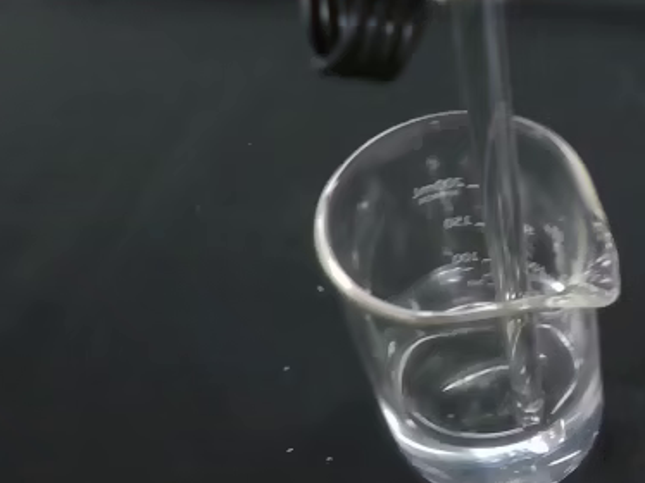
how far away is the spot at x=269, y=190 from the camera in this shot
Options: 212 mm | 409 mm | 791 mm | 109 mm
409 mm
Find the depth of the spot at x=73, y=347.
Options: 383 mm | 751 mm | 1475 mm
383 mm
Let me know whether the spot at x=437, y=439 is farther from the camera than 700 mm.
Options: No | Yes
No
Which object lies further away from the lens, the spot at x=225, y=188 or the spot at x=438, y=173?
Options: the spot at x=225, y=188 | the spot at x=438, y=173
the spot at x=225, y=188
At what distance from the camera does the spot at x=100, y=275 appear?
Options: 863 mm | 402 mm
402 mm
How much distance separates the camera from the spot at x=138, y=459?
Options: 230 mm | 153 mm | 347 mm | 101 mm
347 mm
